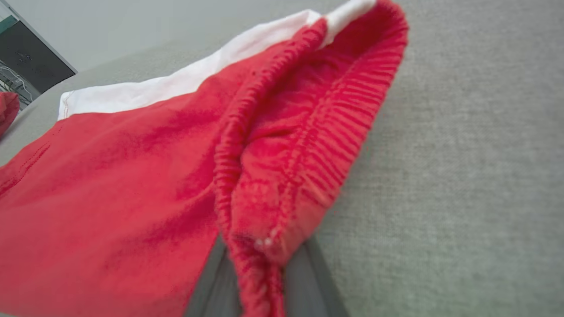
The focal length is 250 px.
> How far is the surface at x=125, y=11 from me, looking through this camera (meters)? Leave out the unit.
0.636
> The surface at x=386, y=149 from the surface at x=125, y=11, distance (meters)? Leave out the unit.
0.806
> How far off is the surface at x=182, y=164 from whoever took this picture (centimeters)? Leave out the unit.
12.8
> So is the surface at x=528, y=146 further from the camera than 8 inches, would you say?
No.
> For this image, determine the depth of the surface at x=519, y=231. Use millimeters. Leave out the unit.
74
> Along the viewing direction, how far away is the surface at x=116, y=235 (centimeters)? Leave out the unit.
11.4
